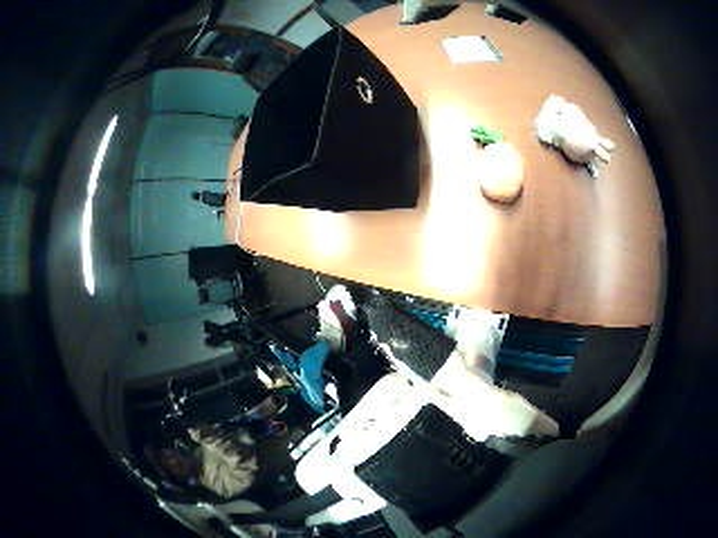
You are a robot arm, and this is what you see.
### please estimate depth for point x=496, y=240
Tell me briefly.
26.2 cm or so.

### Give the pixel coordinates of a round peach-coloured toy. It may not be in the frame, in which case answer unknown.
x=501, y=173

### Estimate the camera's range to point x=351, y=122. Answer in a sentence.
Point x=351, y=122 sits about 15.4 cm away.

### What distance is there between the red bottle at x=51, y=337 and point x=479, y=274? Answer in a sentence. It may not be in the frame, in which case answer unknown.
unknown

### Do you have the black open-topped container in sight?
Yes

